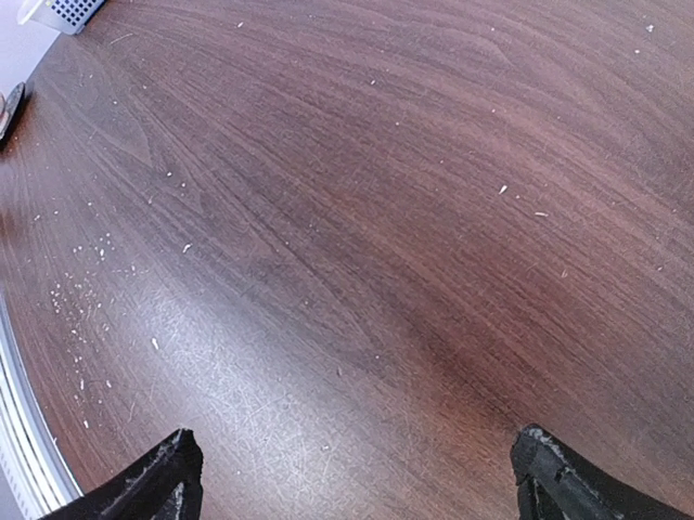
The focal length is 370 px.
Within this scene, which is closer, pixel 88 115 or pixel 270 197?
pixel 270 197

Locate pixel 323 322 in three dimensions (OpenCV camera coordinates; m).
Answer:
(-0.015, 0.033, 0.188)

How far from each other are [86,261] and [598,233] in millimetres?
370

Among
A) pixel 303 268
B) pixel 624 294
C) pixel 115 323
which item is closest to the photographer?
pixel 624 294

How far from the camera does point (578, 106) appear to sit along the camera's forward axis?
0.567 ft

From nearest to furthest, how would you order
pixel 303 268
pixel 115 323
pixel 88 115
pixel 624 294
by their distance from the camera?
pixel 624 294 → pixel 303 268 → pixel 115 323 → pixel 88 115

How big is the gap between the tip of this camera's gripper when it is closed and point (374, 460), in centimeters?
8.6

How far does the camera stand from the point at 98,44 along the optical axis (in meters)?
0.377

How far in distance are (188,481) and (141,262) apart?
0.652 feet

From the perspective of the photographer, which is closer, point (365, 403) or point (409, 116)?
point (365, 403)

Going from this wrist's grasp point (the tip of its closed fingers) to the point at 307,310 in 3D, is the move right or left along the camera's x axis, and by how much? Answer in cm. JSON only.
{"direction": "left", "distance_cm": 2.5}

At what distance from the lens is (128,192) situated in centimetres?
26.1

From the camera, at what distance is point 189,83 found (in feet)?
0.889

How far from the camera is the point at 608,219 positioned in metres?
0.156

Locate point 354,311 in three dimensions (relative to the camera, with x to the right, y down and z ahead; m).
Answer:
(0.001, 0.027, 0.185)

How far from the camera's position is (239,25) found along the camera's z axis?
27.3 cm

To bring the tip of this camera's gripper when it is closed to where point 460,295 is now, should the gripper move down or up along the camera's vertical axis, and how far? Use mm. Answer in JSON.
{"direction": "up", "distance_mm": 37}

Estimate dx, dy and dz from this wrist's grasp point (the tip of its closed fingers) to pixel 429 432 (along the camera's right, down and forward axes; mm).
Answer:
(35, 29, 68)

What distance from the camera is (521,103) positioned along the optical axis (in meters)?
0.183

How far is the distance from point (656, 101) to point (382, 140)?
0.179 m

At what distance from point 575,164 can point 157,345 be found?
27.6 cm

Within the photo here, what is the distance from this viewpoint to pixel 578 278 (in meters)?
0.156

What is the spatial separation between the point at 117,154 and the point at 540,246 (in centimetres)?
34.0

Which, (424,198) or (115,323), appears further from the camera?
(115,323)

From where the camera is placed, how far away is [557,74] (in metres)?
0.181

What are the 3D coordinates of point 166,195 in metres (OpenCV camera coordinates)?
(-0.137, -0.046, 0.245)

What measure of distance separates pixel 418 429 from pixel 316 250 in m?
0.107
